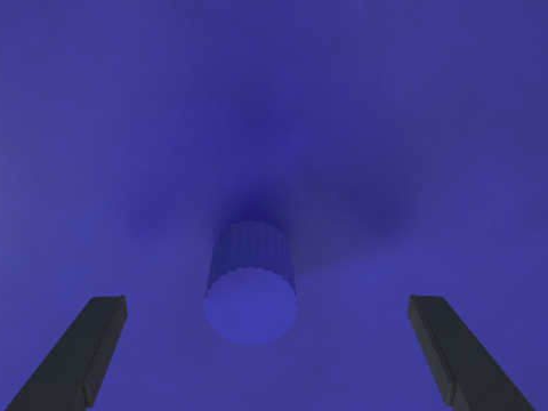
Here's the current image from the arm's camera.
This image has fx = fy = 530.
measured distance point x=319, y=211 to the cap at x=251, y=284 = 33mm
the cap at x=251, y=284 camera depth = 127mm
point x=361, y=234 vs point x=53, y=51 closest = Point x=53, y=51
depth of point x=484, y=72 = 135mm
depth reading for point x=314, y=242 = 153mm
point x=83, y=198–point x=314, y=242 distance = 66mm
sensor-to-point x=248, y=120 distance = 138mm
